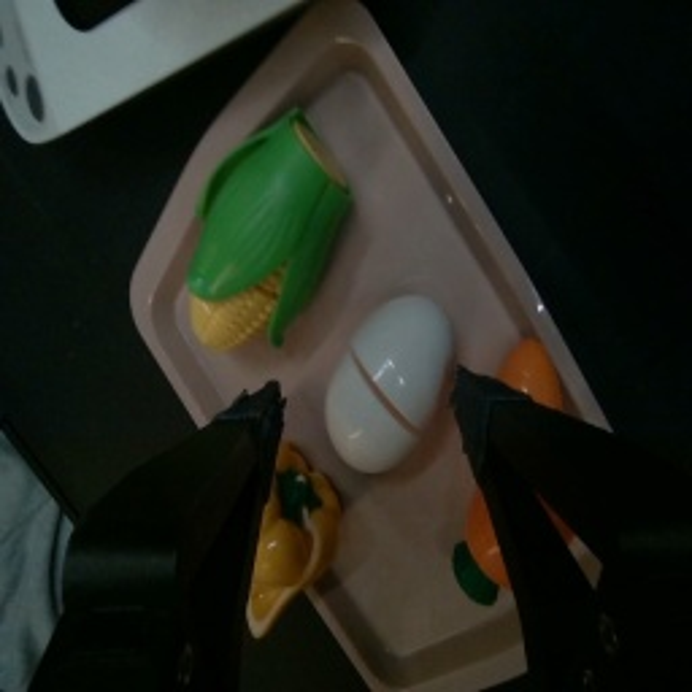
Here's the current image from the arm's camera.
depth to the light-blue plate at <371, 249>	No light-blue plate in view
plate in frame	Yes
